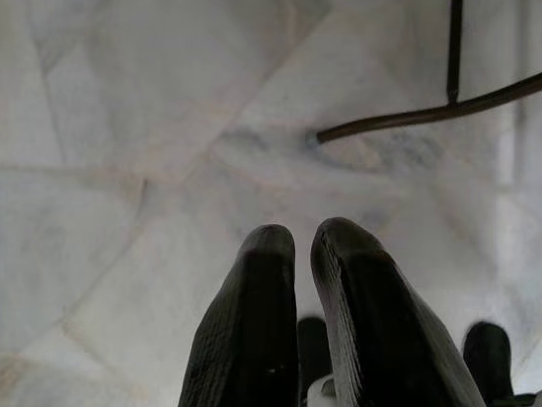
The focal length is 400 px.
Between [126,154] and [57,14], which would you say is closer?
[126,154]

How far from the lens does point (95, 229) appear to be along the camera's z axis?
674 mm

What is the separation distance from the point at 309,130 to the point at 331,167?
0.247 ft

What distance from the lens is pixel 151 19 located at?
2.669ft

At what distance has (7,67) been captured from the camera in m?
0.787

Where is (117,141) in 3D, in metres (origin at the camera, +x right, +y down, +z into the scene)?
(-0.268, -0.108, 0.707)

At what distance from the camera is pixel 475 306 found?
2.116 feet

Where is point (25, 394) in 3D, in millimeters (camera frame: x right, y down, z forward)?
(-386, 300, 629)

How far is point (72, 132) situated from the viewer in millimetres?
718

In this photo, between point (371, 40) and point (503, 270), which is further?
point (371, 40)

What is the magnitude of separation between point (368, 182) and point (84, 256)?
489 millimetres

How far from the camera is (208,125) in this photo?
27.92 inches

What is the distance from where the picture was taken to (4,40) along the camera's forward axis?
80.8 centimetres

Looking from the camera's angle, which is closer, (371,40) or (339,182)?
(339,182)

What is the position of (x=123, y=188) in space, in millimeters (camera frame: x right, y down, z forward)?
(-251, -26, 687)

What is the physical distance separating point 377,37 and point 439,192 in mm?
326

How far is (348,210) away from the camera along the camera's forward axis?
667 mm

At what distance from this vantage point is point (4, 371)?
0.636 meters

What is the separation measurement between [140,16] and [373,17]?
0.465 meters

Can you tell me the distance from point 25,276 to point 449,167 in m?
0.732

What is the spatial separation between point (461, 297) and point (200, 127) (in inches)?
20.56
